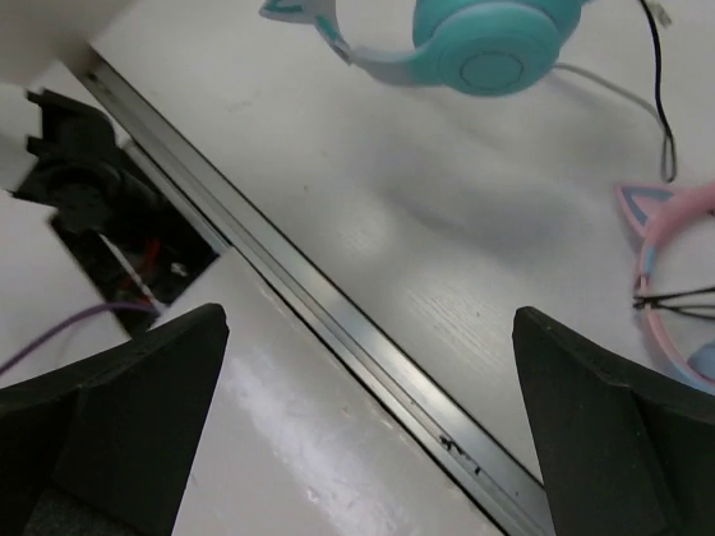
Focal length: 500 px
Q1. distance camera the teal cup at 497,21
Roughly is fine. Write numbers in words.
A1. Twenty-three centimetres

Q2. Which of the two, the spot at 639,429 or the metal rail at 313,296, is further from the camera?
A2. The metal rail at 313,296

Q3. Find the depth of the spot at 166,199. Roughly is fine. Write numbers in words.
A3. Fifty-two centimetres

